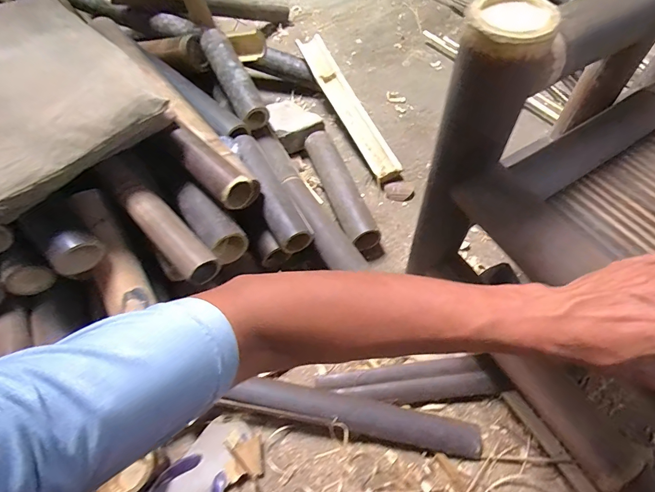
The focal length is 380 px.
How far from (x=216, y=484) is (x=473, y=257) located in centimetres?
59.2

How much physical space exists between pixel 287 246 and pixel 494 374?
1.349 feet

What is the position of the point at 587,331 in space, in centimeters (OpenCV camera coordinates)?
(18.7, 6.2, 26.2)

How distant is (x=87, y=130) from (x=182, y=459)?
0.489 metres

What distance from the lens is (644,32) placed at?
15.19 inches

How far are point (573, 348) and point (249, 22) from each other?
1233 mm

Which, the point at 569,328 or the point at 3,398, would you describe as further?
the point at 569,328

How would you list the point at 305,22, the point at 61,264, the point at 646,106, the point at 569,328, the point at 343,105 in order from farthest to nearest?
the point at 305,22 > the point at 343,105 > the point at 61,264 > the point at 646,106 > the point at 569,328

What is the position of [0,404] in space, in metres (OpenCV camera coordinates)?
(-0.143, 0.070, 0.172)

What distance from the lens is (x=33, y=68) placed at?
56.2cm

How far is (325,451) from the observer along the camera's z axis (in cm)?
58.8

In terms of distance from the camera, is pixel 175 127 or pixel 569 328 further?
pixel 175 127

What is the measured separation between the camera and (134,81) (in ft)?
1.803

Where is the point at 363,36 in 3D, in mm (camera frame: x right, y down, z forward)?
(110, -626, 1130)

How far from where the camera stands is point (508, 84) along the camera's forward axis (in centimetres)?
33.7

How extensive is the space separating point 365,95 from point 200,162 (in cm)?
54.9

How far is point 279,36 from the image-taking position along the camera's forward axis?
3.671 feet

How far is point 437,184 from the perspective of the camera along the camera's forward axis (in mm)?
464

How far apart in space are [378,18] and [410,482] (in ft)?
4.059

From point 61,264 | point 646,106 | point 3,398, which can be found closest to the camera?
point 3,398

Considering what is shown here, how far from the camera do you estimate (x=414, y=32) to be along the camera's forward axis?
114.4 centimetres

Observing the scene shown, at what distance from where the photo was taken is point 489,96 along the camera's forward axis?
1.141 ft
